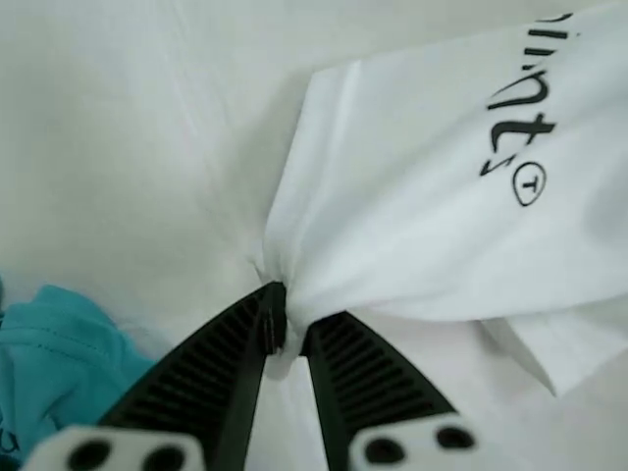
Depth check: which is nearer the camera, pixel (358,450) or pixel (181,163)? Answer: Pixel (358,450)
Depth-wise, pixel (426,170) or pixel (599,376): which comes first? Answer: Pixel (426,170)
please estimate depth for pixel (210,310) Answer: ~20.2 centimeters
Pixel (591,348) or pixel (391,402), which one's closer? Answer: Pixel (391,402)
